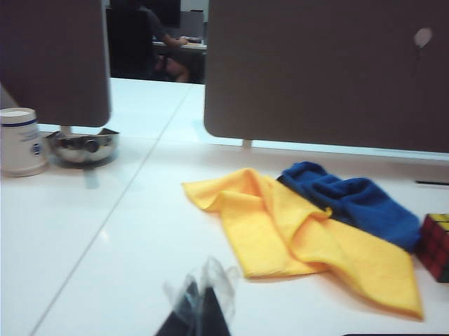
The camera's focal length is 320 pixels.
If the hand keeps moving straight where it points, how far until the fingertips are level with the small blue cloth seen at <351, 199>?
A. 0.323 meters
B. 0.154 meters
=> A.
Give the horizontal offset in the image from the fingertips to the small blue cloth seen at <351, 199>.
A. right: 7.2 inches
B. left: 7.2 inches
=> A.
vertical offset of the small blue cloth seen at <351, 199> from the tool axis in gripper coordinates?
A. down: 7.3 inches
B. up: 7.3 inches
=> A.
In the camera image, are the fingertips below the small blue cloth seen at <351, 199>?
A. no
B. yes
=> B.
